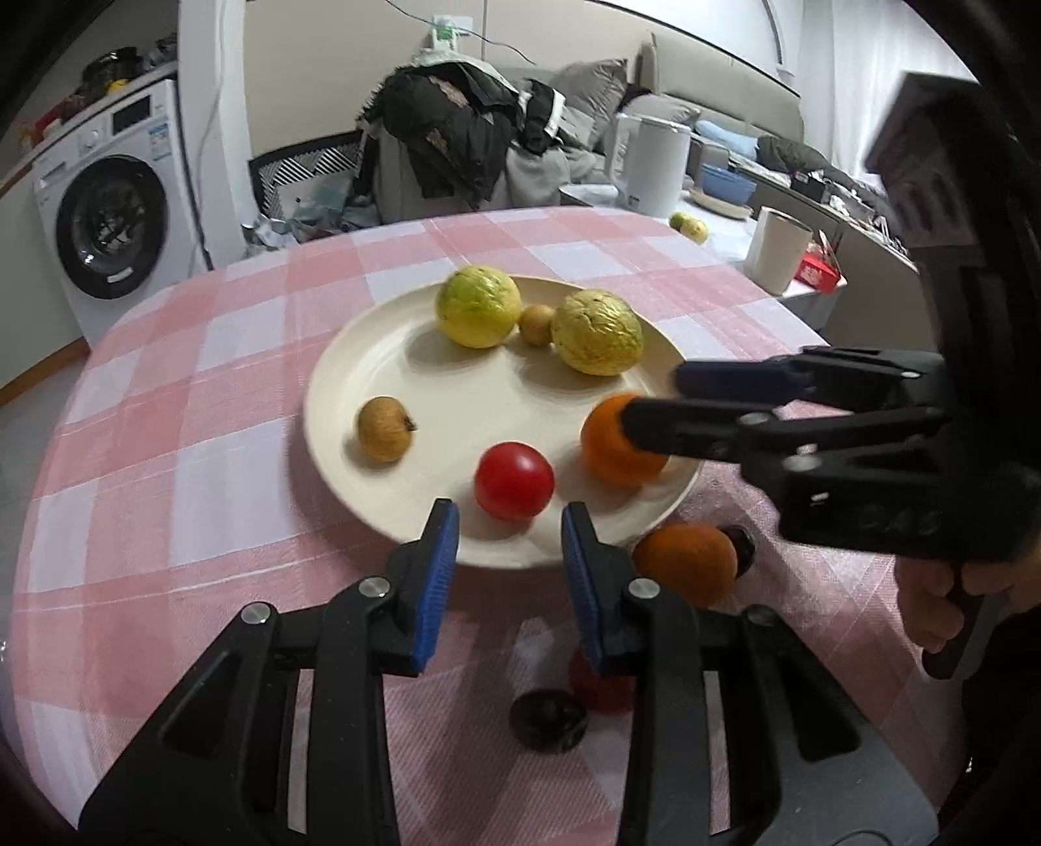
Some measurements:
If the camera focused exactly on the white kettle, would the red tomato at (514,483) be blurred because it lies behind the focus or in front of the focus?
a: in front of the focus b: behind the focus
a
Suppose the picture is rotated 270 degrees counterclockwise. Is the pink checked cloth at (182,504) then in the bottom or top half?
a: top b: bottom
a
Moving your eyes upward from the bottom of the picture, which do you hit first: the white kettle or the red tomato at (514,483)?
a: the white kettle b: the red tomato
b
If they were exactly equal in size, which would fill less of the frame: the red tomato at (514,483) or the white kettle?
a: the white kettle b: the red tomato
a
